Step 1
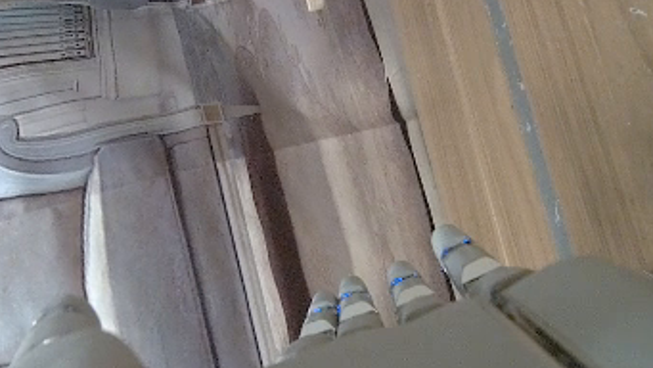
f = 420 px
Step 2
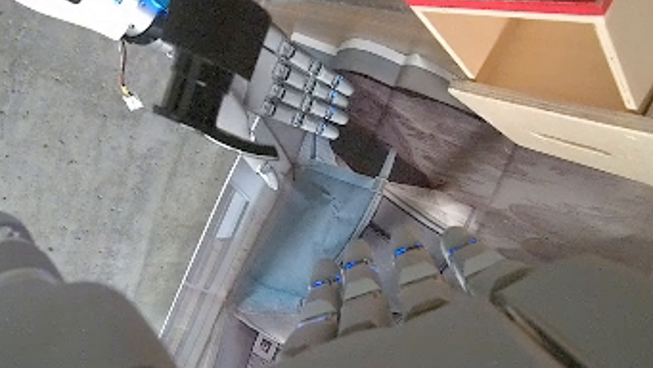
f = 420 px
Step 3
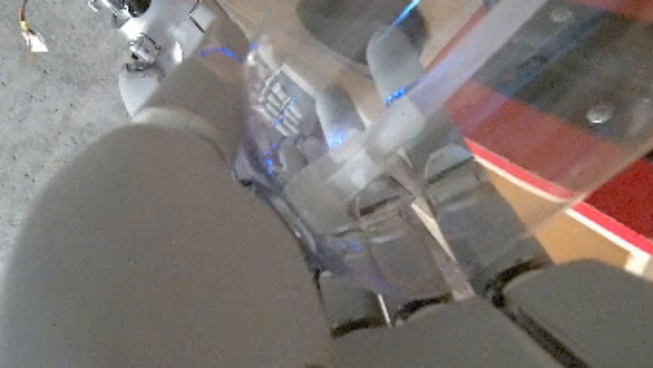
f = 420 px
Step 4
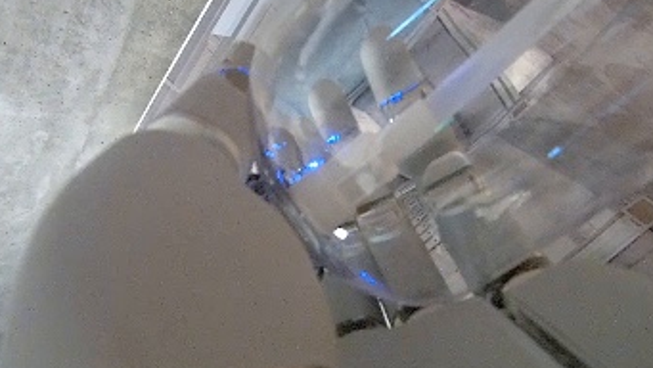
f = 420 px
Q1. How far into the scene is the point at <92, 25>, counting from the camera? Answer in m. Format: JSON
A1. {"estimate_m": 0.813}

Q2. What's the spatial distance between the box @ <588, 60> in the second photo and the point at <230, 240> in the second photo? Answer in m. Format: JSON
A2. {"estimate_m": 0.808}

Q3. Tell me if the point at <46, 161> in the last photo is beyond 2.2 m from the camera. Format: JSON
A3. {"estimate": false}

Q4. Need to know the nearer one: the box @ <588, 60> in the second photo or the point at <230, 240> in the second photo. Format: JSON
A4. {"estimate": "box @ <588, 60> in the second photo"}

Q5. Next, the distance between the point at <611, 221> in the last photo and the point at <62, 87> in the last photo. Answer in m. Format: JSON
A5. {"estimate_m": 0.942}

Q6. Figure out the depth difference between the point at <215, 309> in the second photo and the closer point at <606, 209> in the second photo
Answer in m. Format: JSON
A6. {"estimate_m": 0.367}

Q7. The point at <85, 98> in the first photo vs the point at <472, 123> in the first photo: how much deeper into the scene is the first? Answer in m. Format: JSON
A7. {"estimate_m": 0.112}

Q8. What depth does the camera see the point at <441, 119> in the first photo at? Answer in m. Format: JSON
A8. {"estimate_m": 0.457}

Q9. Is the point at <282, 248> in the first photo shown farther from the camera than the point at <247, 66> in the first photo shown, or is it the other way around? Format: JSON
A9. {"estimate": "point at <247, 66> in the first photo shown"}

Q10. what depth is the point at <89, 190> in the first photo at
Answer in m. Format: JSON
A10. {"estimate_m": 0.450}

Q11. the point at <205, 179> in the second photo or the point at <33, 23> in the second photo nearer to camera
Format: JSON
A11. {"estimate": "point at <33, 23> in the second photo"}

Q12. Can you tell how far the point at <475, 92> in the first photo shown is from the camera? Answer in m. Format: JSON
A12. {"estimate_m": 0.351}

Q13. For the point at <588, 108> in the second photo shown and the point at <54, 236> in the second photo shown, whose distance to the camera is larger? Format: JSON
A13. {"estimate": "point at <54, 236> in the second photo shown"}

